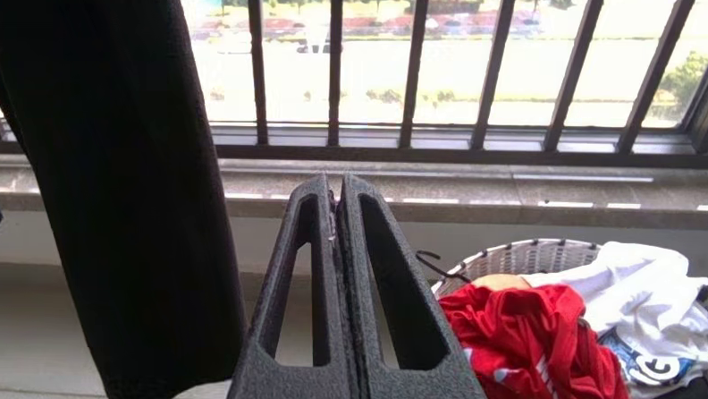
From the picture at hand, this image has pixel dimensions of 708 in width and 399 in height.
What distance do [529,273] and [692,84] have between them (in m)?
0.476

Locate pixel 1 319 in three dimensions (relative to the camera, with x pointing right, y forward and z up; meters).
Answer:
(-0.713, 1.083, -0.243)

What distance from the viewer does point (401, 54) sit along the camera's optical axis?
0.970 meters

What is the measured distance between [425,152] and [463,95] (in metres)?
0.115

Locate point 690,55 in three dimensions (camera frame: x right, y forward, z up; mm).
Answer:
(538, 1016, 233)

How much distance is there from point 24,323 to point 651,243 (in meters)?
1.187

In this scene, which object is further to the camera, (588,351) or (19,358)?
(19,358)

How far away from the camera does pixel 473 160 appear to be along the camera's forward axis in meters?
1.053

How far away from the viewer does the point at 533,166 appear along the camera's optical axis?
106.7 cm

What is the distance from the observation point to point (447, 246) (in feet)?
3.532

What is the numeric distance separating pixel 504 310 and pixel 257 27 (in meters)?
0.562

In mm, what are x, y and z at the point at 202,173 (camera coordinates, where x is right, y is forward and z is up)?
(-93, 344, 16)

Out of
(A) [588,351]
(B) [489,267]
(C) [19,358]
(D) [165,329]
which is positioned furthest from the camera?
(C) [19,358]

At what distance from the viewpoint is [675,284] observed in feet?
2.550

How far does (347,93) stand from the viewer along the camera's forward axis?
1.022 metres

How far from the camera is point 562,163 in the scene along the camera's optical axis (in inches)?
41.81

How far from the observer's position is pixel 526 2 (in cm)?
92.2

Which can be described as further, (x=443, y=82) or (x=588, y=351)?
(x=443, y=82)

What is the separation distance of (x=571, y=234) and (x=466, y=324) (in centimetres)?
48.3

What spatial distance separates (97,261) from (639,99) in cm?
92.6

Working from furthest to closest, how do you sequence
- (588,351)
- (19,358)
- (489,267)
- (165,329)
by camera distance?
(19,358) → (489,267) → (588,351) → (165,329)

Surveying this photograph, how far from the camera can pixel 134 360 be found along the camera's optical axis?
1.383 ft
